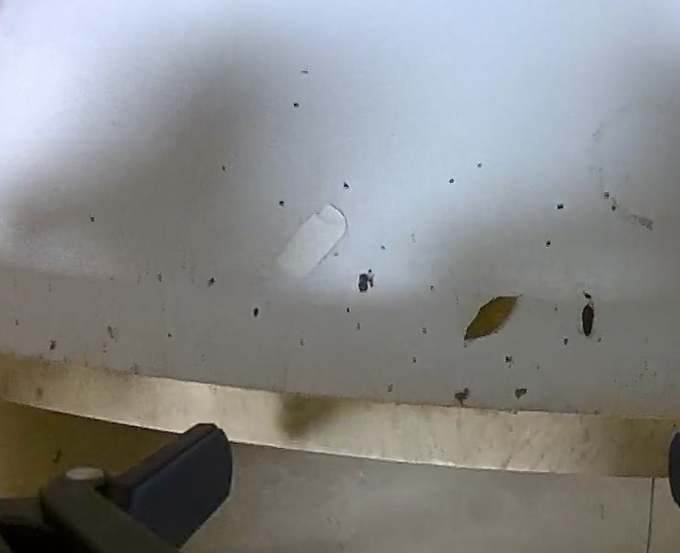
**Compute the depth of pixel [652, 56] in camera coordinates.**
10.7 in

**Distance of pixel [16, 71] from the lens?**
14.0 in

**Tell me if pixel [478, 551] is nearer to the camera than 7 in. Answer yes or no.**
no

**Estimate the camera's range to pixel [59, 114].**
13.4 in

